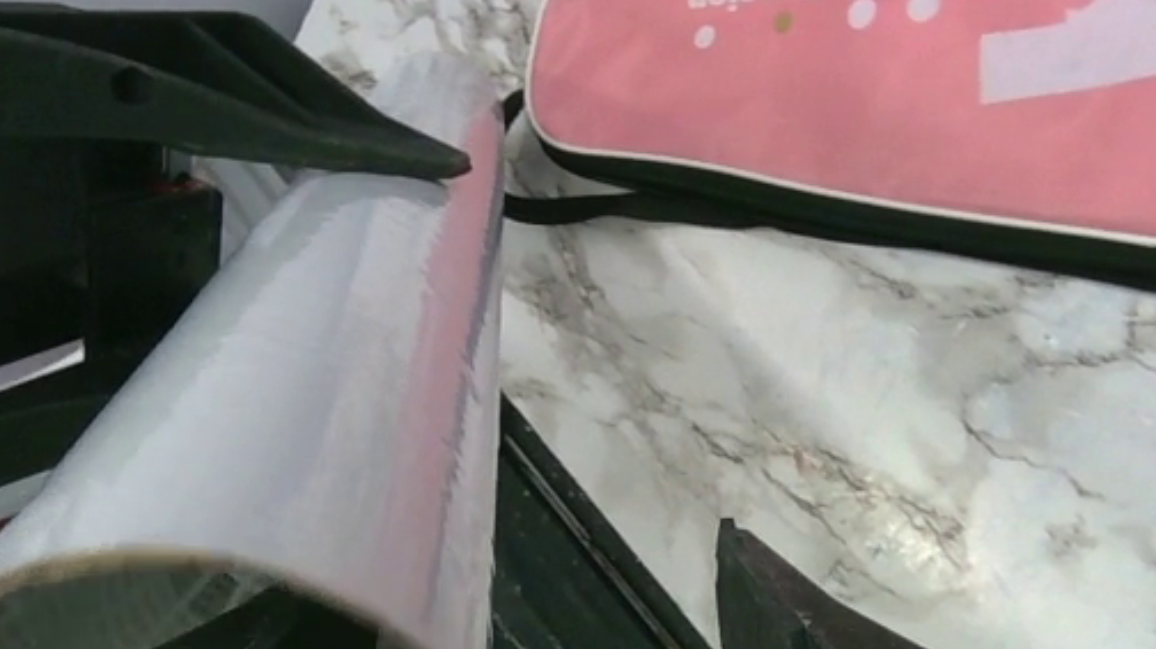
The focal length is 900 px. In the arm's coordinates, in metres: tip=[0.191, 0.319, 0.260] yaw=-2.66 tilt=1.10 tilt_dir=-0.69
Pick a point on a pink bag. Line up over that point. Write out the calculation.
Pink bag: at (1049, 72)
Where the gripper would land: (547, 550)
Error right in the image ≈ 0.045 m
Error up in the image ≈ 0.159 m
Image right, in the arm's axes = (cos(yaw), sin(yaw)) = (cos(-2.66), sin(-2.66)) = (-0.886, -0.463)
Image up, in the arm's axes = (-sin(yaw), cos(yaw)) = (0.463, -0.886)
Move = error right * image right + error up * image up = 0.045 * (-0.886, -0.463) + 0.159 * (0.463, -0.886) = (0.034, -0.162) m
Goal = tip + move = (0.191, 0.319) + (0.034, -0.162) = (0.225, 0.157) m
Distance to move = sqrt(0.034^2 + (-0.162)^2) = 0.166 m
Already lined up (within 0.02 m)? 0.166 >= 0.02, so no
